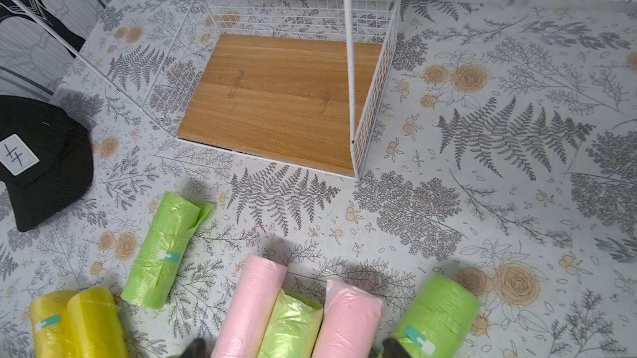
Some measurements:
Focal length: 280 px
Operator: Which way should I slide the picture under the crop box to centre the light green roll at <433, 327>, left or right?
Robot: left
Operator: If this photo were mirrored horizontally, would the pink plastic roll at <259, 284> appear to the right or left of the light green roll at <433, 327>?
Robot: right
